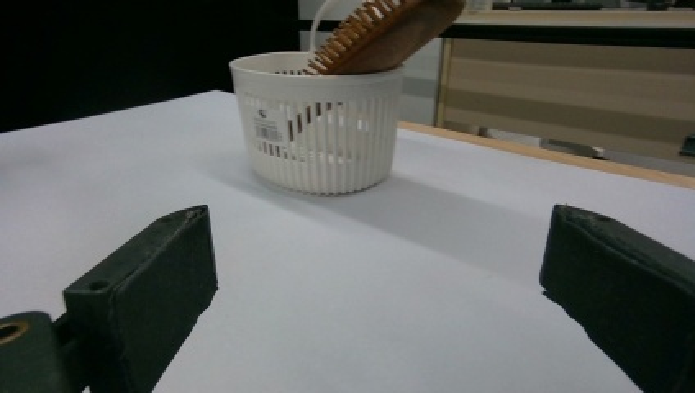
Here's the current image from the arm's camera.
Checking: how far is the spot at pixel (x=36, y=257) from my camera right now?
23.5 cm

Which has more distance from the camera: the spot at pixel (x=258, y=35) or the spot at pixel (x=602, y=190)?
the spot at pixel (x=258, y=35)

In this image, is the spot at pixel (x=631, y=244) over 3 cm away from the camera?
yes

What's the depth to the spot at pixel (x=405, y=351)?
17.0 cm

